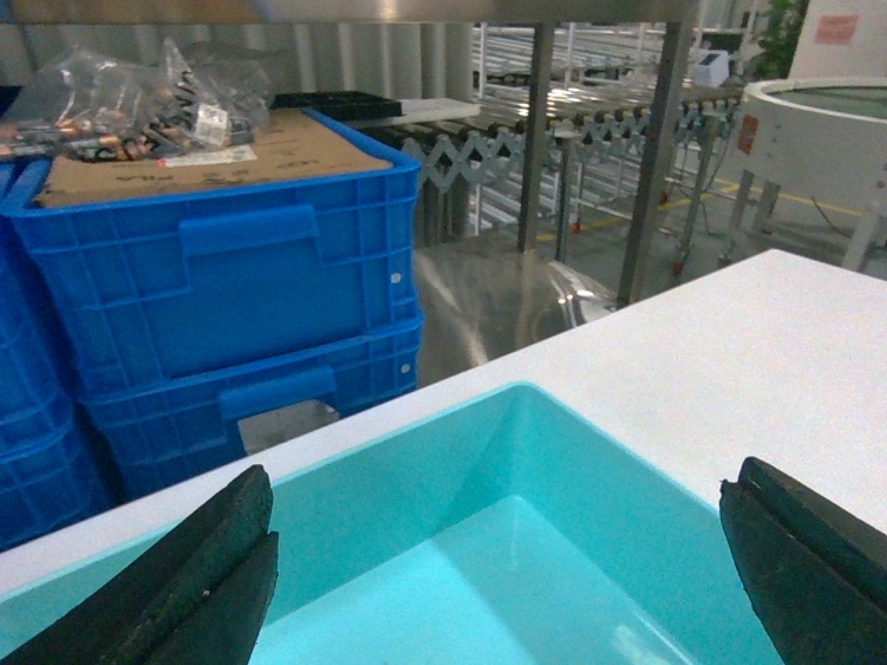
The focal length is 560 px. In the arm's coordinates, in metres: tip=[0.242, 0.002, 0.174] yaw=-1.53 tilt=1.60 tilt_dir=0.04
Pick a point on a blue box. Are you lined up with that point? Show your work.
Blue box: pixel (581, 444)
Going straight down, the gripper lands: below the image
Error right in the image ≈ 0.068 m
Error up in the image ≈ 0.198 m
Image right, in the arm's axes = (cos(yaw), sin(yaw)) = (cos(-1.53), sin(-1.53)) = (0.041, -0.999)
Image up, in the arm's axes = (-sin(yaw), cos(yaw)) = (0.999, 0.041)
Move = error right × image right + error up × image up = 0.068 × (0.041, -0.999) + 0.198 × (0.999, 0.041) = (0.201, -0.060) m
Goal = tip + move = (0.242, 0.002) + (0.201, -0.060) = (0.443, -0.058) m
Length of the move = √(0.201² + (-0.060)²) = 0.210 m
Lined up (within 0.02 m)? 0.210 ≥ 0.02, so no
